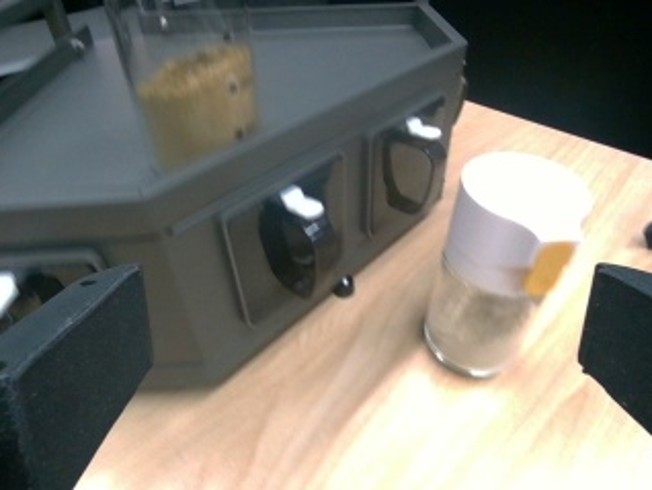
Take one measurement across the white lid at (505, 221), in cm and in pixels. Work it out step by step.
Physical size ≈ 5.4 cm
Opposite edges: (453, 210), (582, 238)
Size in pixels = sqrt((582 - 453)^2 + (238 - 210)^2) = 132 px
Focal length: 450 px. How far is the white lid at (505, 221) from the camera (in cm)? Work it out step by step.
Depth = focal length * physical size / size in pixels = 450 * 5.4 / 132 = 18.4 cm
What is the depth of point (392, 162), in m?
0.266
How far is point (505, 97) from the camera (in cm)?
108.2
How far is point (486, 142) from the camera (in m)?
0.486
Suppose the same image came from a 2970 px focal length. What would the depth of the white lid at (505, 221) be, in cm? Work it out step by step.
Depth = focal length * physical size / size in pixels = 2970 * 5.4 / 132 = 121.5 cm
